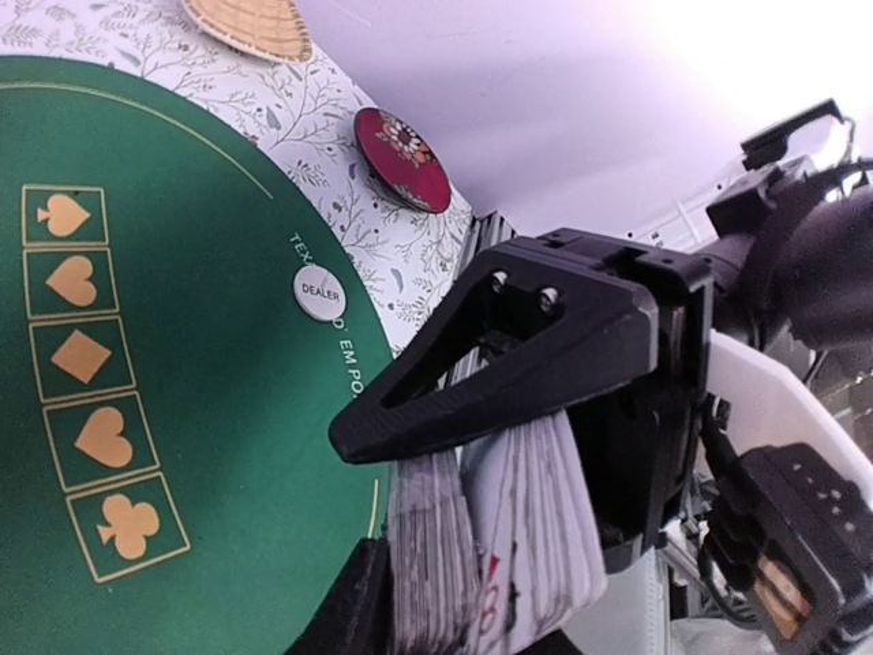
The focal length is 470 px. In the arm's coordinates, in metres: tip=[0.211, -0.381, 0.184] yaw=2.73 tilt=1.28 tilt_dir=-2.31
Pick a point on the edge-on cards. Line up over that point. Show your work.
Edge-on cards: pixel (491, 547)
Going straight down, the gripper lands at: (178, 575)
Error right in the image ≈ -0.006 m (as if seen from straight overhead; perspective puts the point's pixel right of the landing spot)
Error up in the image ≈ -0.001 m
Image right, in the arm's axes = (cos(yaw), sin(yaw)) = (cos(2.73), sin(2.73)) = (-0.916, 0.400)
Image up, in the arm's axes = (-sin(yaw), cos(yaw)) = (-0.400, -0.916)
Move = error right × image right + error up × image up = -0.006 × (-0.916, 0.400) + (-0.001) × (-0.400, -0.916) = (0.006, -0.001) m
New position = tip + move = (0.211, -0.381) + (0.006, -0.001) = (0.217, -0.382) m
Length of the move = √(0.006² + (-0.001)²) = 0.006 m
Lined up before the move (within 0.02 m)? 0.006 < 0.02, so yes
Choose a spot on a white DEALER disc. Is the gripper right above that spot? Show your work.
White DEALER disc: pixel (321, 292)
Going straight down, the gripper lands at: (178, 575)
Error right in the image ≈ 0.051 m
Error up in the image ≈ 0.222 m
Image right, in the arm's axes = (cos(yaw), sin(yaw)) = (cos(2.73), sin(2.73)) = (-0.916, 0.400)
Image up, in the arm's axes = (-sin(yaw), cos(yaw)) = (-0.400, -0.916)
Move = error right × image right + error up × image up = 0.051 × (-0.916, 0.400) + 0.222 × (-0.400, -0.916) = (-0.136, -0.183) m
New position = tip + move = (0.211, -0.381) + (-0.136, -0.183) = (0.075, -0.564) m
Length of the move = √((-0.136)² + (-0.183)²) = 0.228 m
Lined up (within 0.02 m)? 0.228 ≥ 0.02, so no
